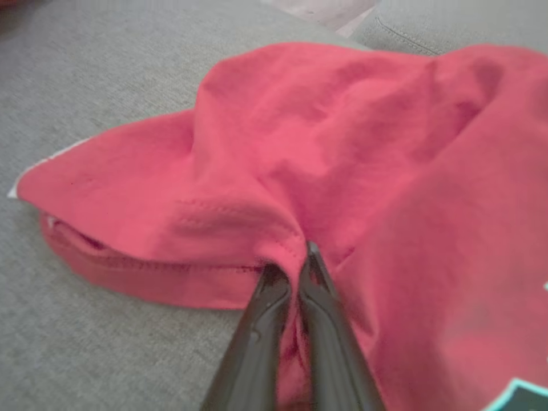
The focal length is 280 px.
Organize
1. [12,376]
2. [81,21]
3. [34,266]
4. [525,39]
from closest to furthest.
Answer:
[12,376] → [34,266] → [81,21] → [525,39]

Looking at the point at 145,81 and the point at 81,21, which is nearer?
the point at 145,81

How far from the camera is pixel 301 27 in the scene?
245 millimetres

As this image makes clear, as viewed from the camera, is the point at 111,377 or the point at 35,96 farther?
the point at 35,96

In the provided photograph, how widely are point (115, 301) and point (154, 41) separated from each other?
17.7 cm

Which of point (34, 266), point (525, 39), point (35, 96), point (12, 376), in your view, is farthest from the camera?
point (525, 39)

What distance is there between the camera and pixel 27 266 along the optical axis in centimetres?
9.9

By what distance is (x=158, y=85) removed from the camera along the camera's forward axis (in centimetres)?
16.8

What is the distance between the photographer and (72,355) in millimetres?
84

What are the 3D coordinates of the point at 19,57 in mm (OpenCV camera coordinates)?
(-150, -87, 174)

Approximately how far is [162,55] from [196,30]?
0.141 feet

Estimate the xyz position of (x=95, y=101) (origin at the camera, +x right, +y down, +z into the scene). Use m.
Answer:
(-0.093, -0.054, 0.155)

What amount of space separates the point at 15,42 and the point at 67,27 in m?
0.034

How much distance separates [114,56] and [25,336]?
165mm

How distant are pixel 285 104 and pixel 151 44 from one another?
12.7cm

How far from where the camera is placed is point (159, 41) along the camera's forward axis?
0.199 metres

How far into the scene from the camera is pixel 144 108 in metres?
0.155

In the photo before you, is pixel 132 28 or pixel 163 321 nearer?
pixel 163 321

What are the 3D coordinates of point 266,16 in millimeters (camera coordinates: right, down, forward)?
(-6, -159, 248)

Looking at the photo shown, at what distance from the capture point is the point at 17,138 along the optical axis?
135 millimetres

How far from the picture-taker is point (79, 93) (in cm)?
15.8

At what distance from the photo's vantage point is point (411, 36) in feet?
1.239
